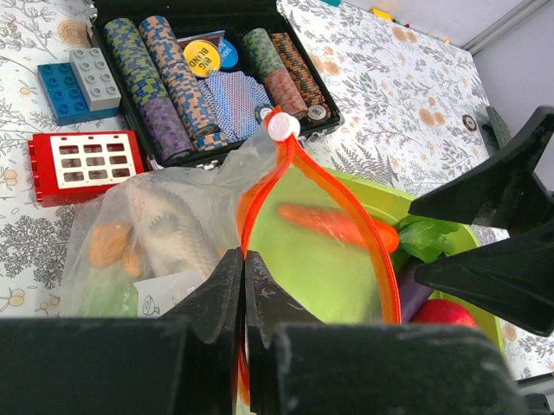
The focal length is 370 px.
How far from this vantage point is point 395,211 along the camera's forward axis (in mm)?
508

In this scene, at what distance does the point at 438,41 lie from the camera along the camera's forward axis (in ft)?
2.881

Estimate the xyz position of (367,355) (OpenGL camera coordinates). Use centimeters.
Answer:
(0.8, -1.3, -3.3)

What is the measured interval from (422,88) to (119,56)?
23.59 inches

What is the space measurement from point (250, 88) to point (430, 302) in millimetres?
366

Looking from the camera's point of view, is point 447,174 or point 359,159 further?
point 447,174

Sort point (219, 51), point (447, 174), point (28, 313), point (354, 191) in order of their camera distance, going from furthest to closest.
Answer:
point (447, 174)
point (219, 51)
point (354, 191)
point (28, 313)

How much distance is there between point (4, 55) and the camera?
0.372 m

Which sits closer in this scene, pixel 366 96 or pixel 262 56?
pixel 262 56

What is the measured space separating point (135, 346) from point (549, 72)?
40.60 inches

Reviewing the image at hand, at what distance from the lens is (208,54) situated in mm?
481

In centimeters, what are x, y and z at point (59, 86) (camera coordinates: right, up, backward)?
(-22.8, 12.8, -37.1)

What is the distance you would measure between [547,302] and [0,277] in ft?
1.340

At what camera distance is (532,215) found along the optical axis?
0.286 m

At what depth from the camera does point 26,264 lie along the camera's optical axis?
31.8 cm

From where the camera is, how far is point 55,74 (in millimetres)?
373

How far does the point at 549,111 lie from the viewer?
279 millimetres

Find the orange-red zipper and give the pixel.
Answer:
(256, 194)
